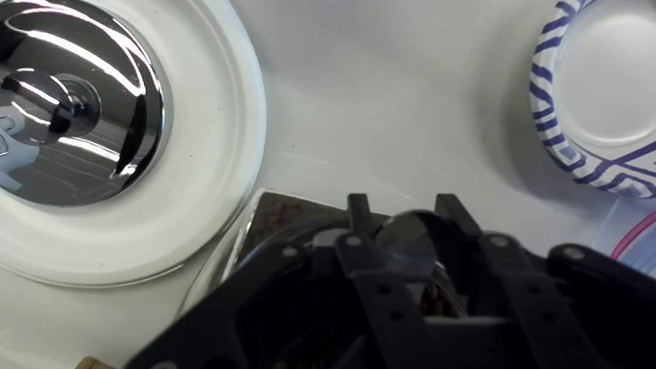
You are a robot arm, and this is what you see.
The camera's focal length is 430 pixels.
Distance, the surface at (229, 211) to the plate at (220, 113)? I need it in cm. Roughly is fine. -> Around 6 cm, point to point.
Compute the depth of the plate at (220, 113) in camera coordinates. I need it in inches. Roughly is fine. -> 11 in from the camera.
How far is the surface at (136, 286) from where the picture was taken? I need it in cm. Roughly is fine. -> About 31 cm from the camera.
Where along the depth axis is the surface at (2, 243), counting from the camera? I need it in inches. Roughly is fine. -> Roughly 11 in.
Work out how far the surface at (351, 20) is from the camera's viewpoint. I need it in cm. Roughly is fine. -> It's 27 cm away.
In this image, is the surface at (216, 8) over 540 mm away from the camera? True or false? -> false
